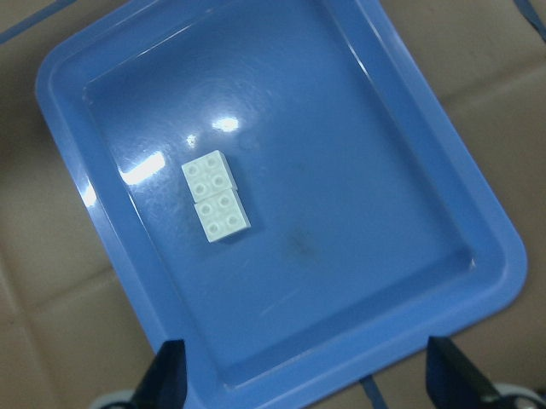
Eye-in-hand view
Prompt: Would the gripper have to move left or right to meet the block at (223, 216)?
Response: left

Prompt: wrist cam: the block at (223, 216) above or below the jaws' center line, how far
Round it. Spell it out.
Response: up by four centimetres

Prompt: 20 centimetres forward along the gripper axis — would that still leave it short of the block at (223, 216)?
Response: no

